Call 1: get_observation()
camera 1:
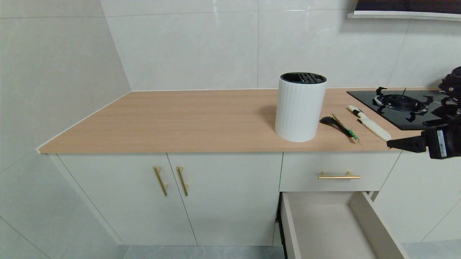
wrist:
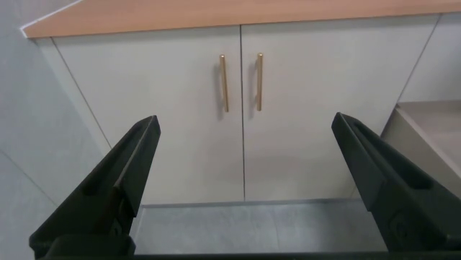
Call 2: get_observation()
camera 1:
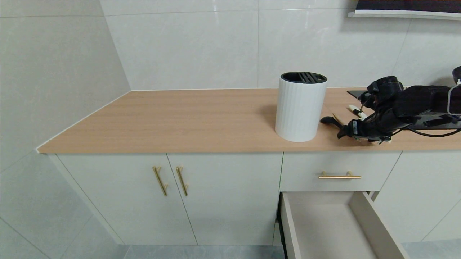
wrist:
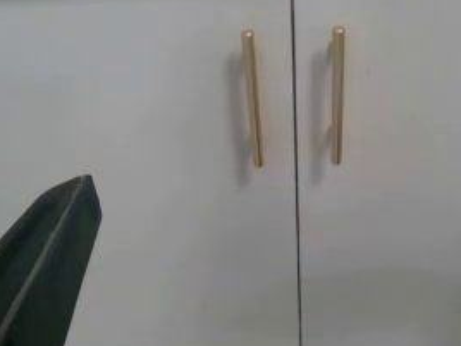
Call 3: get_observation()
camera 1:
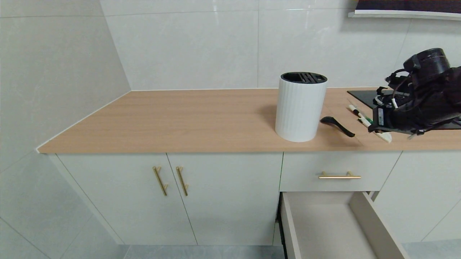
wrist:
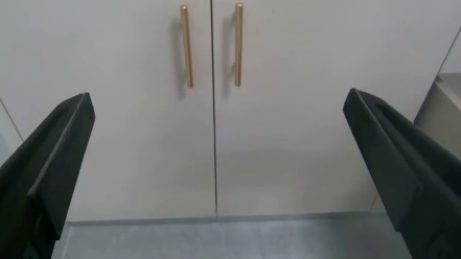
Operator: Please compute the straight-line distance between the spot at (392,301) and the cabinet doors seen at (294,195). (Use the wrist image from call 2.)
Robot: 9.8 in
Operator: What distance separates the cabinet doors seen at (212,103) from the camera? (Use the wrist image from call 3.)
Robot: 25.8 in
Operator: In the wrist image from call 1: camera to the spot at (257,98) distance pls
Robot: 22.7 in
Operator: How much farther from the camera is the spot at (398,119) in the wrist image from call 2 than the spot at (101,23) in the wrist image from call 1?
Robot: 4.2 in
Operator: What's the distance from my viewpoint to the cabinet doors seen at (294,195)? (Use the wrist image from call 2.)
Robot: 25.7 in
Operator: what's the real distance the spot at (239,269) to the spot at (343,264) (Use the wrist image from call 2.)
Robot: 5.4 in
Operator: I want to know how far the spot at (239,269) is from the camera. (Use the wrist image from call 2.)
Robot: 28.8 in
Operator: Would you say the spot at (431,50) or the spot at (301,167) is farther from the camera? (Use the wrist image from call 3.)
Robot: the spot at (301,167)
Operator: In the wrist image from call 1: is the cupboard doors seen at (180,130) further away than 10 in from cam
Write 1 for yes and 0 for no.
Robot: 1
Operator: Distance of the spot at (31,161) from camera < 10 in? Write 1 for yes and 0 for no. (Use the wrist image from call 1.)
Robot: 0
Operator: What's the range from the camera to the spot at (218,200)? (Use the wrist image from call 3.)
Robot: 34.6 in
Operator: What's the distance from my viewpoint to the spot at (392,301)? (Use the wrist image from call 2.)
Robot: 30.2 in
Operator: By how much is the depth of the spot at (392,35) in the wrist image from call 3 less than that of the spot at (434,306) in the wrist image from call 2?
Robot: 7.2 in
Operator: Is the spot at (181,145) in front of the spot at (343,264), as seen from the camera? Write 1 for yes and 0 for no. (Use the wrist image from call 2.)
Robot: 1
